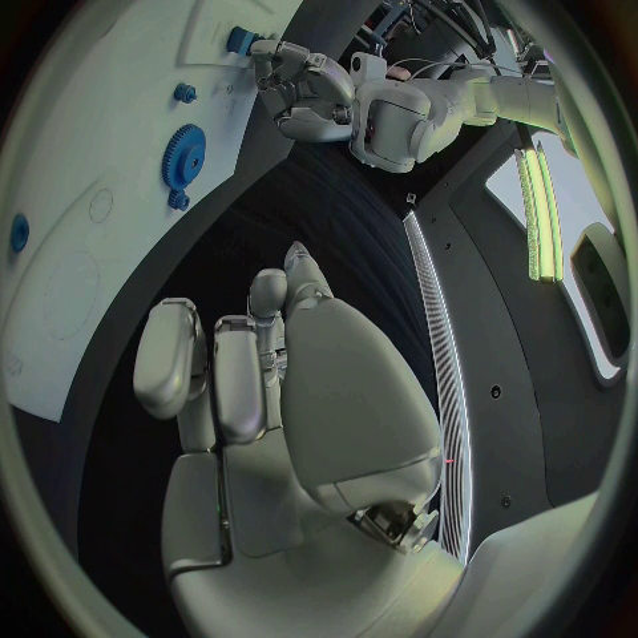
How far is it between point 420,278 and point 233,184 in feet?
6.905

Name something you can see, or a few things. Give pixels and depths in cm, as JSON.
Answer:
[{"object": "gear", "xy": [181, 156], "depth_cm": 12.2}]

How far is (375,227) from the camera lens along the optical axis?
5.487 ft

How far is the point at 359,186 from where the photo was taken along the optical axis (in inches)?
78.45

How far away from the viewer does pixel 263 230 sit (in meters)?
0.776

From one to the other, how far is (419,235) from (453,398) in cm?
185.8

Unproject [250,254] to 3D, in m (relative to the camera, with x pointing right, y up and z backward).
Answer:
(-0.260, 0.211, -0.688)

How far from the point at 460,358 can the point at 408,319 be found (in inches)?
22.51

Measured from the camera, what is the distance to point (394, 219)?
231.8cm

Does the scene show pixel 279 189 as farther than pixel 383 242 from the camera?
No

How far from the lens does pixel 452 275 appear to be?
5.098 ft

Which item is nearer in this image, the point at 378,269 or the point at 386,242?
the point at 378,269

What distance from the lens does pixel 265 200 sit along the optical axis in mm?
865

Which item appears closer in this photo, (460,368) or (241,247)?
(241,247)

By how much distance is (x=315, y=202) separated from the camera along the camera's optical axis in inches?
45.42

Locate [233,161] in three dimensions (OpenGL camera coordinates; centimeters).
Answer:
(-14.5, 22.6, -25.4)

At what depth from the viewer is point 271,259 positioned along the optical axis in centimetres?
74.2

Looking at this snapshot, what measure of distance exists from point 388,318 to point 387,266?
0.495 metres
